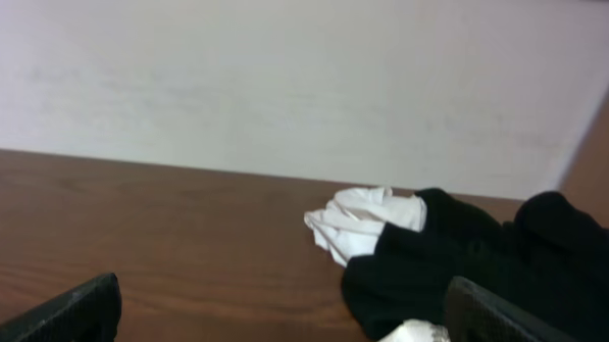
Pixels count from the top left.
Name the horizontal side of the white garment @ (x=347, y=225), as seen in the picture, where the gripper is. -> left
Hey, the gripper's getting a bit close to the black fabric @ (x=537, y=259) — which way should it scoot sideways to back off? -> left
